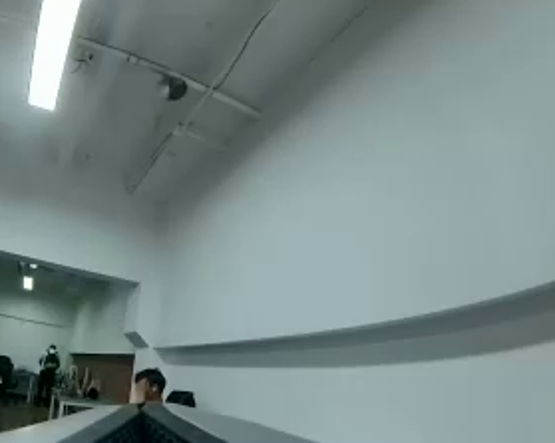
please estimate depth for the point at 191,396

The depth is 1.724 metres.

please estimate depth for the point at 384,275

The depth is 1.253 metres.

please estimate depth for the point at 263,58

The depth is 1.927 metres.

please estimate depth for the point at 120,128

The depth is 2.383 metres.

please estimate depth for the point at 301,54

The depth is 1.935 metres.

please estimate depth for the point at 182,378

The depth is 2.284 metres.

